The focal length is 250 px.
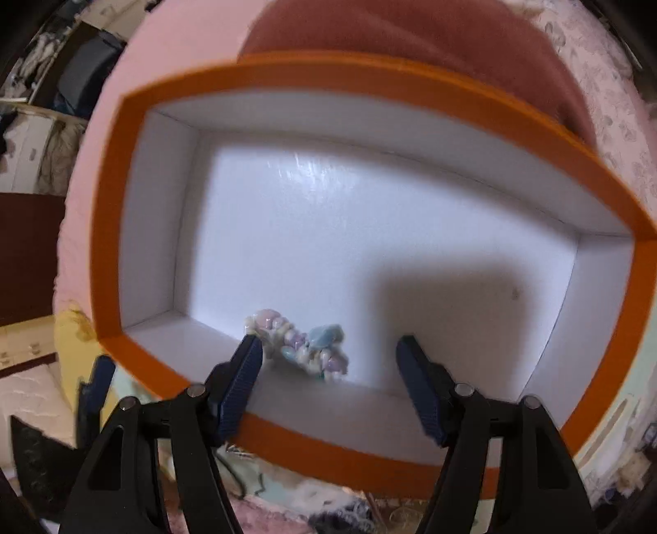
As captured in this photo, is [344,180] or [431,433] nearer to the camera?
[431,433]

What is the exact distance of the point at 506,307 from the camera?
0.102 metres

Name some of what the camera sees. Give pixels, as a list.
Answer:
- pastel bead bracelet (299, 345)
- orange box (369, 82)

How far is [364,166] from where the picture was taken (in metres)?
0.107

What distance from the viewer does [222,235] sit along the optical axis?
128mm

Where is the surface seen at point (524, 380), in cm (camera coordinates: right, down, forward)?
(11.4, 6.0, 10.2)

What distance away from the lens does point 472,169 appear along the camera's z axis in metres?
0.088

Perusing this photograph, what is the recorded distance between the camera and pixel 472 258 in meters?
0.104

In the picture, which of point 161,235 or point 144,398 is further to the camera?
point 144,398

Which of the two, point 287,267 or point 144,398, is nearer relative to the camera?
point 287,267

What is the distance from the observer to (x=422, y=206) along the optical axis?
10.5 centimetres

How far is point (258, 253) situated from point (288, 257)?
1.6 cm

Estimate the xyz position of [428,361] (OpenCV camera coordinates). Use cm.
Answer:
(3.9, 3.3, 8.7)

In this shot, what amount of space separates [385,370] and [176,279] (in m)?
0.134

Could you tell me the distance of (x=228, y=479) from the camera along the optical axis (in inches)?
6.27

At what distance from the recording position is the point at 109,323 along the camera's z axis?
0.317 feet

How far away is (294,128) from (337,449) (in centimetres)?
13.7

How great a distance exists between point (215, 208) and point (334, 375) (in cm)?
10.9
